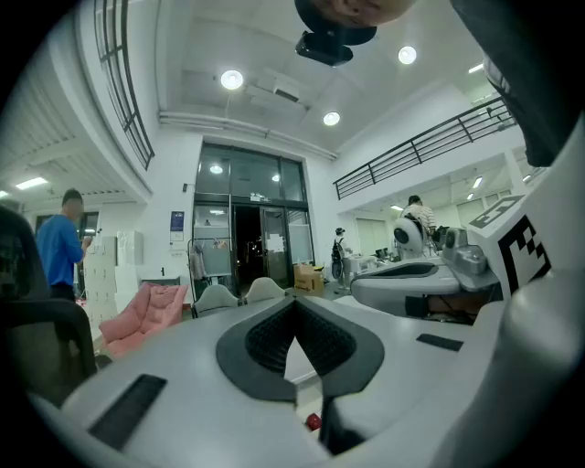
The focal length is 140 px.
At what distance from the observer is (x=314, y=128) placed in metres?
4.608

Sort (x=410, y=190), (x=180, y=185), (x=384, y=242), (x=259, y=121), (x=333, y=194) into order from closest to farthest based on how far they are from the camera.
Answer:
(x=180, y=185) < (x=410, y=190) < (x=259, y=121) < (x=333, y=194) < (x=384, y=242)

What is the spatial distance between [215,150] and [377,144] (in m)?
5.125

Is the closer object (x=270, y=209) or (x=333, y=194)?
(x=270, y=209)

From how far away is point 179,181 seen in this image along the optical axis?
261.9cm

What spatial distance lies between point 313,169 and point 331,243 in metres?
2.828

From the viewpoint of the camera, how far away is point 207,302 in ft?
4.231

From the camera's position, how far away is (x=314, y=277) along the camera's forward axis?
11.278 feet

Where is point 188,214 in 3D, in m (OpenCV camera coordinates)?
(-2.350, -0.350, 2.669)

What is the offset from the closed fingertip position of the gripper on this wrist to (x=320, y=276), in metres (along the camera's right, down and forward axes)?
(0.722, 1.189, 3.397)

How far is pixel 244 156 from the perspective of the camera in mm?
3980

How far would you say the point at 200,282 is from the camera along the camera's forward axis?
2773 mm

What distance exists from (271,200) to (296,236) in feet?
4.528

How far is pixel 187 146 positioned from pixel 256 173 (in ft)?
6.984

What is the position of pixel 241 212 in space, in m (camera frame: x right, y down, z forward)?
(-1.437, -0.489, 3.722)

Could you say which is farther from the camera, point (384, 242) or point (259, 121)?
point (384, 242)

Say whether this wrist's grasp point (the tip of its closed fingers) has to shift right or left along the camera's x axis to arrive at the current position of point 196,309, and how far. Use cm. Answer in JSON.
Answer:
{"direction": "left", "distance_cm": 101.0}

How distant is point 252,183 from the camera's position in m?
3.982

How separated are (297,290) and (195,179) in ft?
12.882

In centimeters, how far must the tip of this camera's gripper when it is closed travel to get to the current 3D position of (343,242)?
359.8

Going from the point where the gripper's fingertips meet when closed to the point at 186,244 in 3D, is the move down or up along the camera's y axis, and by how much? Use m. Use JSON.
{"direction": "down", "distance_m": 0.267}

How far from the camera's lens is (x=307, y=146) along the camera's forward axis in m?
4.573

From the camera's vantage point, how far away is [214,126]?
2.951m

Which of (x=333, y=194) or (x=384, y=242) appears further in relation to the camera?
(x=384, y=242)

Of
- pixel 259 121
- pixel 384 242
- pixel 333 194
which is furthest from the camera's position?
pixel 384 242

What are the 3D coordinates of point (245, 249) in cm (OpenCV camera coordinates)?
(-129.3, 55.1, 361.8)

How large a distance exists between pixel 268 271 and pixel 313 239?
1822 mm
